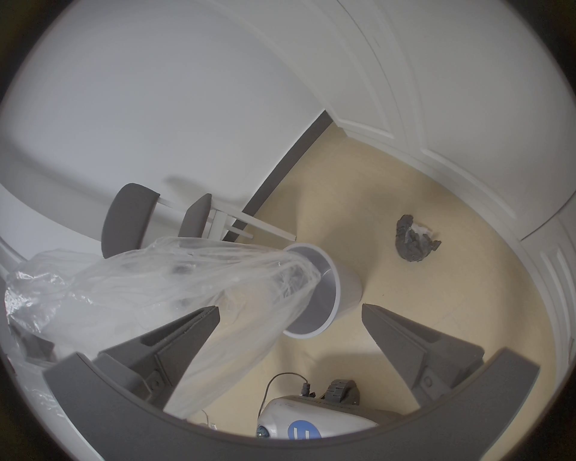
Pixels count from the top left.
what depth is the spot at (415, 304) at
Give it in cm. 33.5 cm
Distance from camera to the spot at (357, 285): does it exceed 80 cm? no
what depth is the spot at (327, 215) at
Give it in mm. 648 mm
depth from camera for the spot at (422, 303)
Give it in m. 0.322 m
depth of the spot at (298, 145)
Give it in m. 0.848 m
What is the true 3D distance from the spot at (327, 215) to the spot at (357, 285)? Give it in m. 0.320 m
